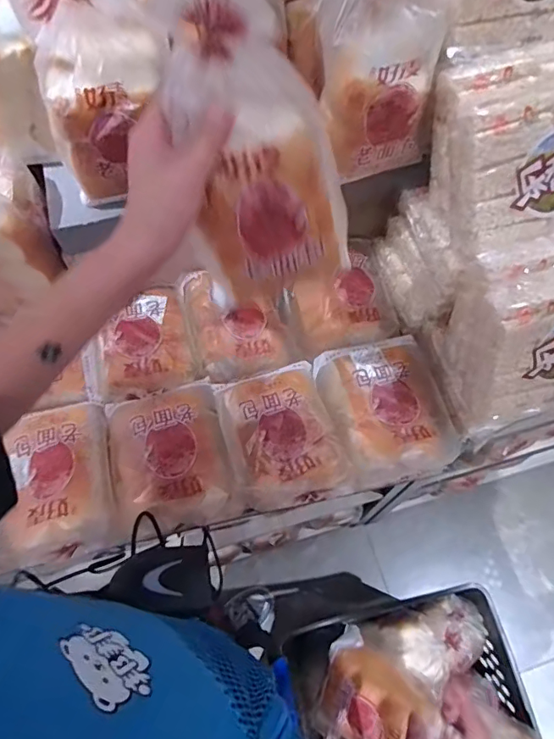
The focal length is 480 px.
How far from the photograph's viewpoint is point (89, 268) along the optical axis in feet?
1.276

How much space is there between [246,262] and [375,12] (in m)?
0.311

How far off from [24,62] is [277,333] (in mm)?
453

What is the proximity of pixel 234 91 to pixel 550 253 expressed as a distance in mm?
402

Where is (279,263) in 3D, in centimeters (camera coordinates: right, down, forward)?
(0.3, -10.3, 46.9)

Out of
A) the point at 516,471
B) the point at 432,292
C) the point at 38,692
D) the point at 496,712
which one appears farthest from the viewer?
the point at 516,471

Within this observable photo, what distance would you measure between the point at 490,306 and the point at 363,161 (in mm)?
246

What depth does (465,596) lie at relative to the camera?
1.017m

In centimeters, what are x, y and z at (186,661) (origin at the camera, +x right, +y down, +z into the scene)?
(-6.0, 19.6, 33.2)

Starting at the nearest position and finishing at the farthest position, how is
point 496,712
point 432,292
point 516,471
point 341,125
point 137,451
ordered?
1. point 341,125
2. point 137,451
3. point 432,292
4. point 496,712
5. point 516,471

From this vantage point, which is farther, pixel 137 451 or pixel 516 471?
pixel 516 471

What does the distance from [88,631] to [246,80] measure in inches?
15.59

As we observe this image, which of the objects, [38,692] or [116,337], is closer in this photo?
[38,692]

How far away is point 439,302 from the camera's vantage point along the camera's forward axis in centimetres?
69.8

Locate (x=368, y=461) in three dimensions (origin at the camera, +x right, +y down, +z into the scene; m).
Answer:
(0.125, 0.124, 0.653)

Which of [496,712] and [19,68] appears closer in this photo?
[19,68]

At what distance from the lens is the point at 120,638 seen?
0.967ft

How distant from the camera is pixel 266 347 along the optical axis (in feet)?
2.330

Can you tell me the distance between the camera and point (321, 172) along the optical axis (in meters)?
0.423

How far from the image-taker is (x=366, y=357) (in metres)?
0.711

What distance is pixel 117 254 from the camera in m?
0.393

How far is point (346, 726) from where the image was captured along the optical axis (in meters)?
0.877

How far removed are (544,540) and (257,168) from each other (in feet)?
4.980
